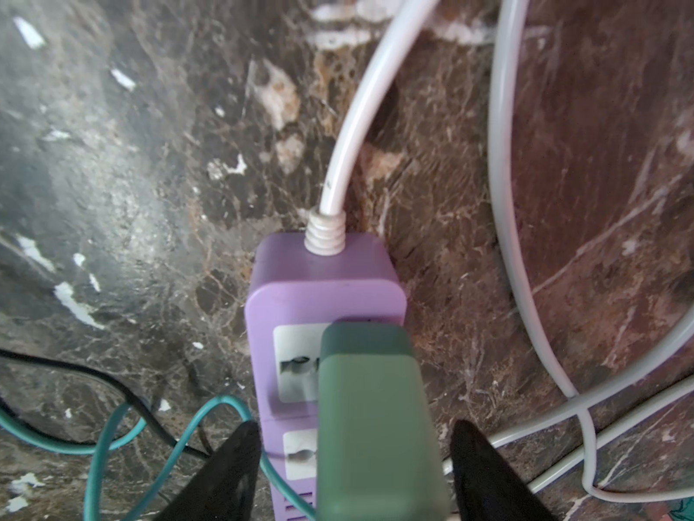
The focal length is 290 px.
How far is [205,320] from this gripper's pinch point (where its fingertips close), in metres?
0.073

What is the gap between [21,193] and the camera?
90 mm

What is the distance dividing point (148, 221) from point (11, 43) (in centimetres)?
4.8

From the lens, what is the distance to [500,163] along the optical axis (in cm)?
9.9

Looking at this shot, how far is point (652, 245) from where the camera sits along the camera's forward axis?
0.436 ft

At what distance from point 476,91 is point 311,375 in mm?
102

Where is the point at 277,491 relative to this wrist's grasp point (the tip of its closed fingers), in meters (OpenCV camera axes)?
(-0.034, 0.046, 0.038)

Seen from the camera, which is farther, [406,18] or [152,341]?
[152,341]

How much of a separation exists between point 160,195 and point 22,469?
0.538ft

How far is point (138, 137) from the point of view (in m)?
0.088

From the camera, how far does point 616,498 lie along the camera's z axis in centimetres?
26.4

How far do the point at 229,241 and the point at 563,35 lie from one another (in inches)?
4.87

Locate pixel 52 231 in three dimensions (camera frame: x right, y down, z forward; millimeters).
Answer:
(-96, -9, 97)

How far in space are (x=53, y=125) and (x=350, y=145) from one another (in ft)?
0.272

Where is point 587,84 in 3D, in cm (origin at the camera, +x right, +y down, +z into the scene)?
(8.0, -5.5, 9.6)

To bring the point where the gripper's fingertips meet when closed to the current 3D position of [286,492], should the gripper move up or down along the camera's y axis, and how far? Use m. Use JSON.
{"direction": "down", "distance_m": 0.040}

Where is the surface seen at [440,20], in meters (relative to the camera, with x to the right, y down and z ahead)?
(0.026, -0.063, 0.083)

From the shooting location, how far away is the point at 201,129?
89mm

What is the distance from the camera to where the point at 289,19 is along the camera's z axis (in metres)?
0.080

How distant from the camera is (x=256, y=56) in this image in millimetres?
82

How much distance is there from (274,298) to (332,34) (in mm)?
70

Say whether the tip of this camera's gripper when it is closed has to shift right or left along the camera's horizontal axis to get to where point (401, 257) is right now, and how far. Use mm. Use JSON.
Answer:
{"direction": "right", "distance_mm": 20}

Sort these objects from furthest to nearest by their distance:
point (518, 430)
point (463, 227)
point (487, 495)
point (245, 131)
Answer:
point (518, 430)
point (463, 227)
point (245, 131)
point (487, 495)

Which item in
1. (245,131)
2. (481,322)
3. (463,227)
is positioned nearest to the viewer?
(245,131)

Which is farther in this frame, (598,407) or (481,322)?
(598,407)

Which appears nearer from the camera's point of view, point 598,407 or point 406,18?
point 406,18

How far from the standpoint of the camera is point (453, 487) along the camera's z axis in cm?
20.7
